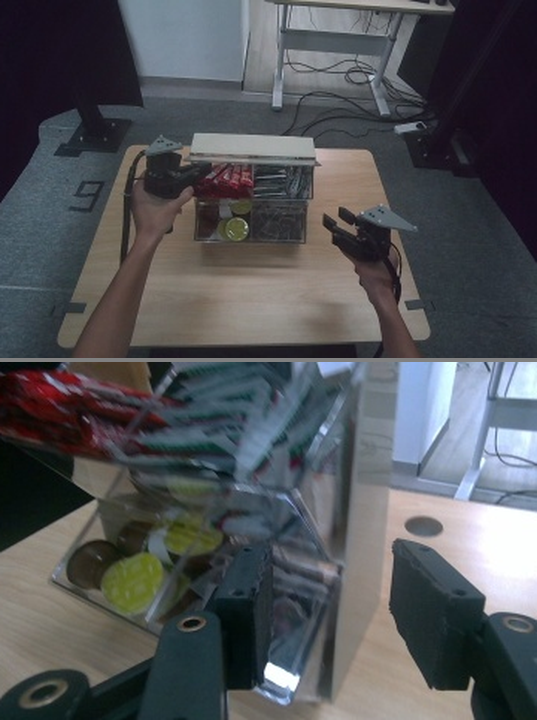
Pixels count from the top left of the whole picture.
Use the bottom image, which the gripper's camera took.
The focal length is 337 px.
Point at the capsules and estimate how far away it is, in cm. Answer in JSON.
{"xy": [135, 578], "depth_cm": 27.9}
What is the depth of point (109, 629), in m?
0.359
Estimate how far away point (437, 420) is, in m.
2.005
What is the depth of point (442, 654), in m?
0.070
